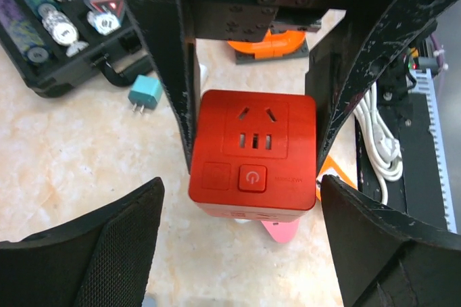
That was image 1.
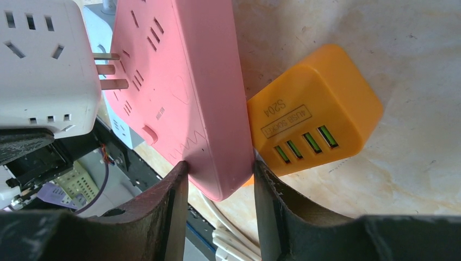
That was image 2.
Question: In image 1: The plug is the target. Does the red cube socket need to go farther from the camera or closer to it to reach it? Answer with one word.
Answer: Farther

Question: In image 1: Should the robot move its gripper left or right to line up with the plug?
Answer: Left

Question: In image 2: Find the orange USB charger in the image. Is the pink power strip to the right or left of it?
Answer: Left

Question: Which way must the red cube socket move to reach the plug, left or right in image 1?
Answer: Left

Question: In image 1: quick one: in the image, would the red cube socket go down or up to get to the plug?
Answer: Up

